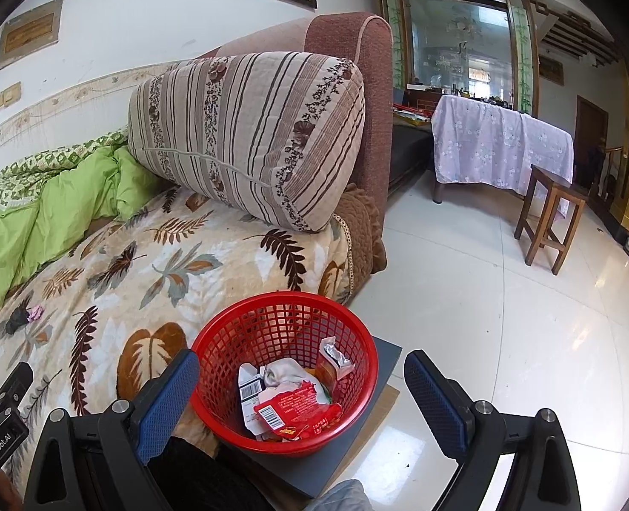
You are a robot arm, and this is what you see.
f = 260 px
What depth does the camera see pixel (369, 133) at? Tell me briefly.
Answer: Somewhere near 62.2cm.
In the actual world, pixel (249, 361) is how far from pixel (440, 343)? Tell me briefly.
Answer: ~64.6cm
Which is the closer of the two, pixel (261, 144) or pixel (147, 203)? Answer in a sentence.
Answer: Pixel (261, 144) is the nearer one.
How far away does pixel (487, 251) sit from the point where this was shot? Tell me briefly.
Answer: 116.7cm or so.
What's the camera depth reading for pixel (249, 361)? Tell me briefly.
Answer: Close to 35.9cm.
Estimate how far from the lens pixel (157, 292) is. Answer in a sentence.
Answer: I'd say 36.1cm.
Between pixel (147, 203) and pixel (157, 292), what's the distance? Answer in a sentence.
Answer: The distance is about 48.2cm.
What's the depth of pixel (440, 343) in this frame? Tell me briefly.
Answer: Around 74.1cm.
